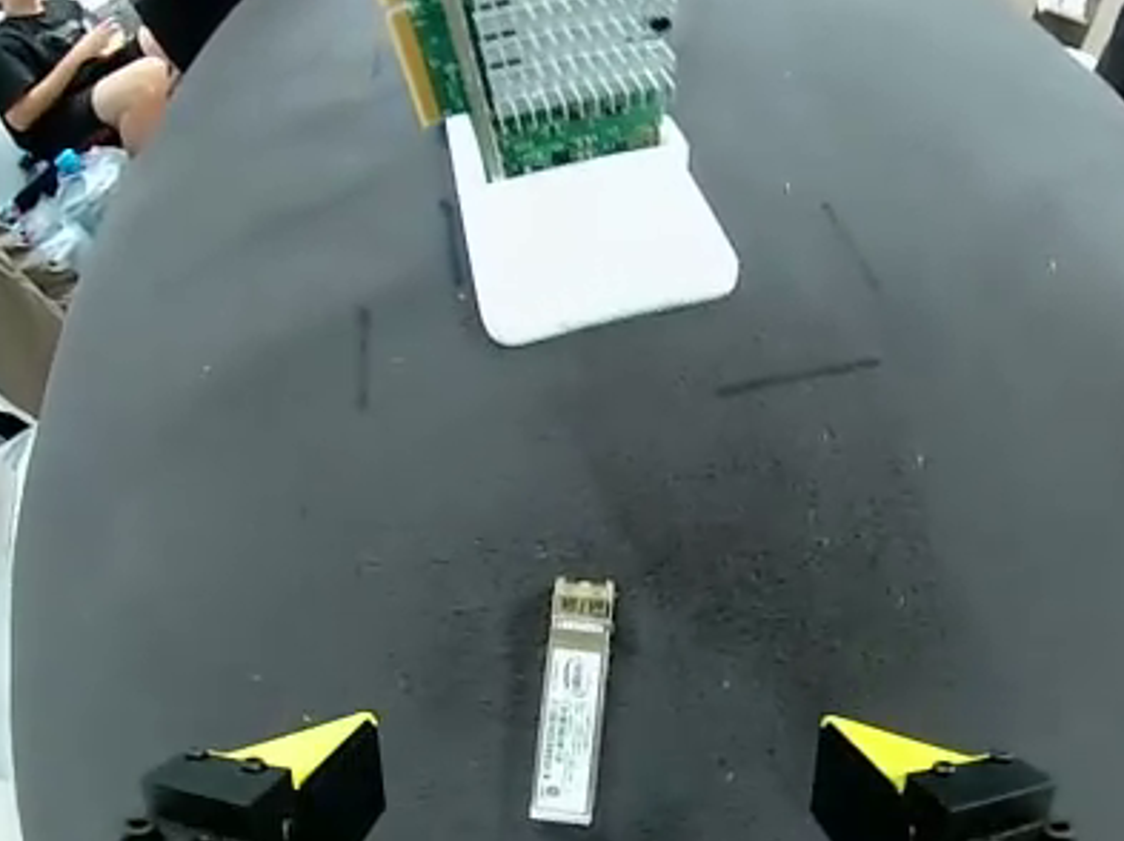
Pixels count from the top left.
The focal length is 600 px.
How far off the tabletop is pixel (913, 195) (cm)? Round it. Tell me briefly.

Its height is 0 cm.

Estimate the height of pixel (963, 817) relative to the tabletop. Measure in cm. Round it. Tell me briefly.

Its height is 7 cm.

